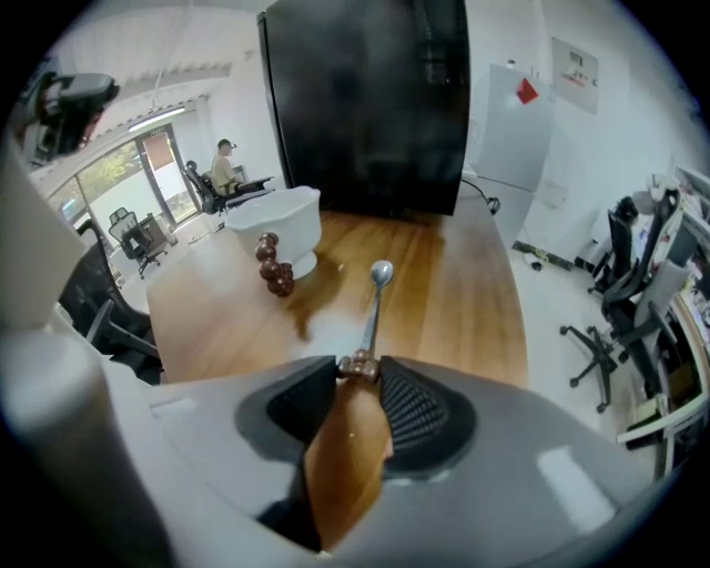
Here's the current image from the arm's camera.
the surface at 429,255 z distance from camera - 21 cm
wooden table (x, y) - 466,301
